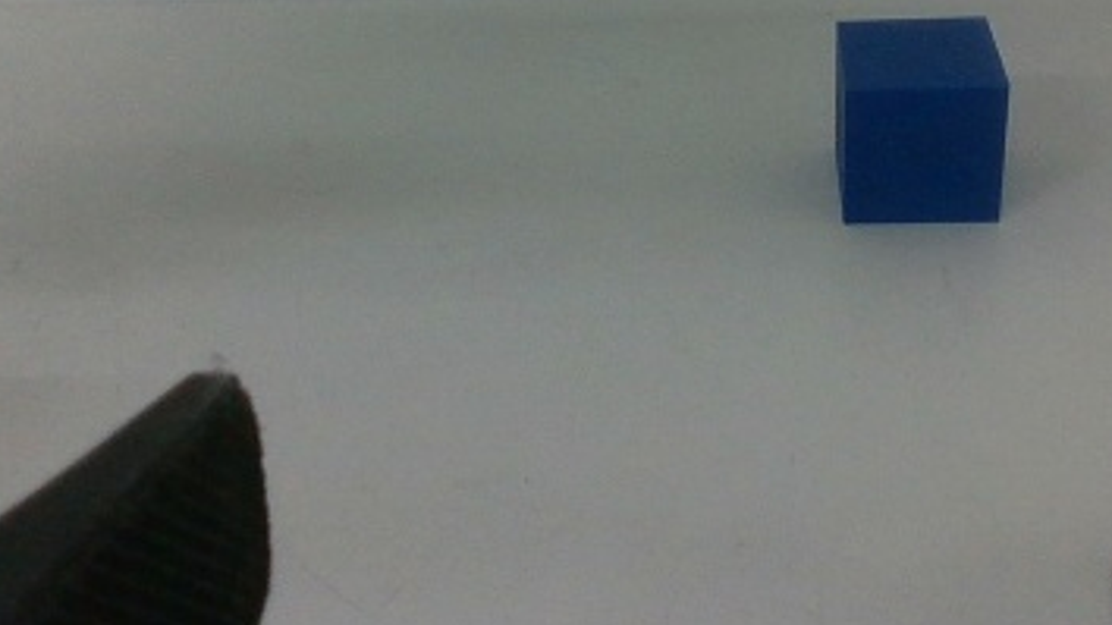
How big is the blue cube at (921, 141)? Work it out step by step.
Physical size ≈ 6.5 cm
Opposite edges: (921, 20), (921, 221)
Size in the image = 221 - 20 = 201 px
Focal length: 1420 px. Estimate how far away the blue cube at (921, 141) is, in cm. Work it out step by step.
Distance from the camera = focal length · physical size / size in the image = 1420 · 6.5 / 201 = 45.9 cm
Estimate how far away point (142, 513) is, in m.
0.09
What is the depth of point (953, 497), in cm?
34.9
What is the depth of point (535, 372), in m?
0.40
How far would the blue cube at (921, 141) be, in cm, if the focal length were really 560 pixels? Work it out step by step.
Distance from the camera = focal length · physical size / size in the image = 560 · 6.5 / 201 = 18.1 cm
